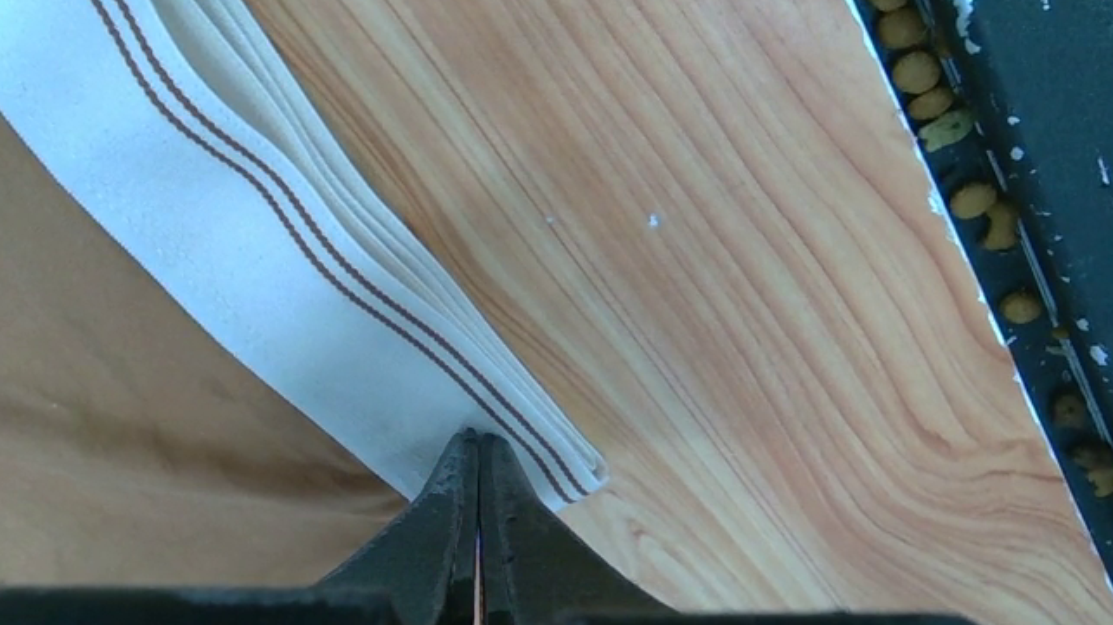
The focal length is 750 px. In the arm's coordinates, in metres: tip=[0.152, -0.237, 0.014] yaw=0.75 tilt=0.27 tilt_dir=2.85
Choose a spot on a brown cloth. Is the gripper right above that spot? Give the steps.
Brown cloth: at (7, 430)
Spot straight below the gripper: (484, 426)
Error right in the image ≈ -0.108 m
Error up in the image ≈ -0.014 m
Image right, in the arm's axes = (cos(yaw), sin(yaw)) = (cos(0.75), sin(0.75)) = (0.732, 0.682)
Image up, in the arm's axes = (-sin(yaw), cos(yaw)) = (-0.682, 0.732)
Move = error right × image right + error up × image up = -0.108 × (0.732, 0.682) + (-0.014) × (-0.682, 0.732) = (-0.070, -0.084) m
Goal = tip + move = (0.152, -0.237) + (-0.070, -0.084) = (0.082, -0.321) m
Distance to move = √((-0.070)² + (-0.084)²) = 0.109 m
Lined up (within 0.02 m)? 0.109 ≥ 0.02, so no
